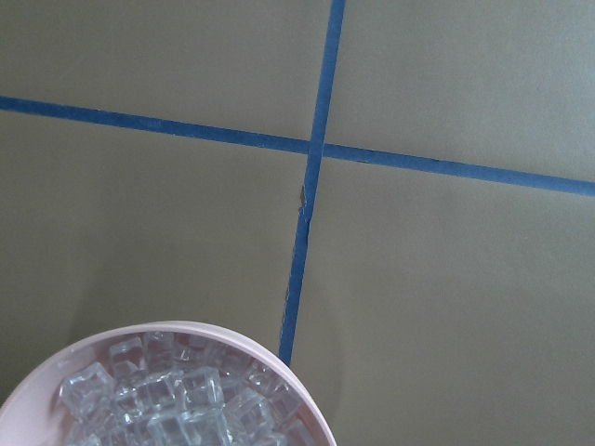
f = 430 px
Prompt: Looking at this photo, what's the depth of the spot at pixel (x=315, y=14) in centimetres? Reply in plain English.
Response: Along the camera's viewing axis, the spot at pixel (x=315, y=14) is 31.9 cm out.

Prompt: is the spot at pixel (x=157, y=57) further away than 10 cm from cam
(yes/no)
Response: Yes

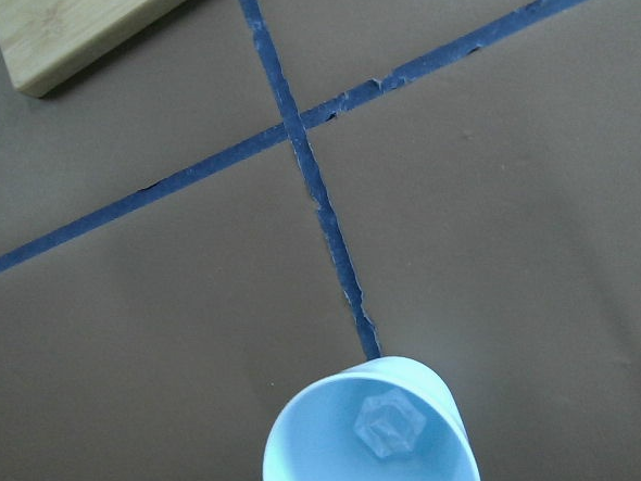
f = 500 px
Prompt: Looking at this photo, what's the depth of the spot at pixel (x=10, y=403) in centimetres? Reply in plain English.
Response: Along the camera's viewing axis, the spot at pixel (x=10, y=403) is 32.6 cm out.

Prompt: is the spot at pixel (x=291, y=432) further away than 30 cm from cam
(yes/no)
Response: No

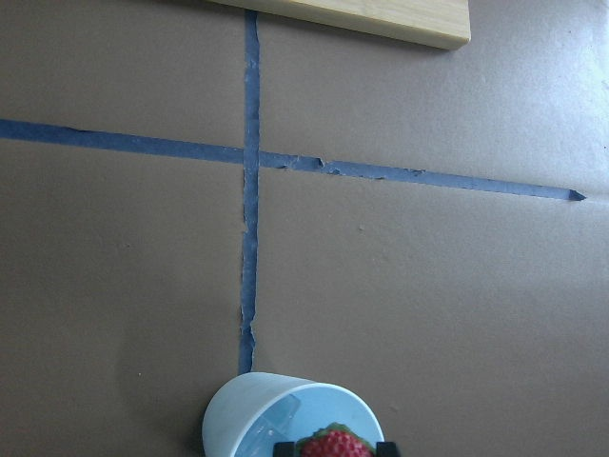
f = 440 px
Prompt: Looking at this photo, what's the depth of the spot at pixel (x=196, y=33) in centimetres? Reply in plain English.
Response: Along the camera's viewing axis, the spot at pixel (x=196, y=33) is 27.0 cm out.

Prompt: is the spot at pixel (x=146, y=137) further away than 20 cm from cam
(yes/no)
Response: Yes

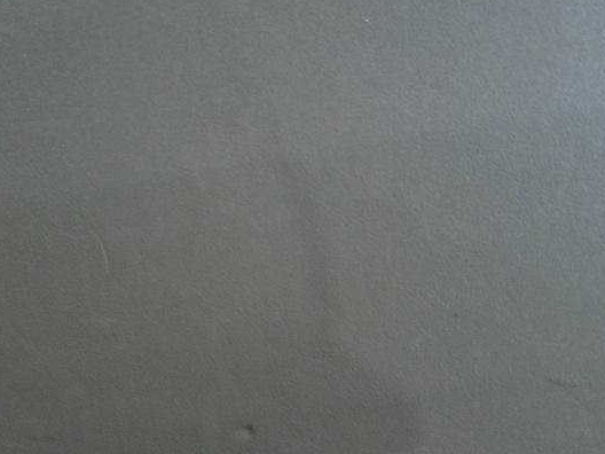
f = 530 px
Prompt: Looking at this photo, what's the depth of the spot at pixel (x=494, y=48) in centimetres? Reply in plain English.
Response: Along the camera's viewing axis, the spot at pixel (x=494, y=48) is 15.2 cm out.

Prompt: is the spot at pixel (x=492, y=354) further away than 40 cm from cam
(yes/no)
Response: No

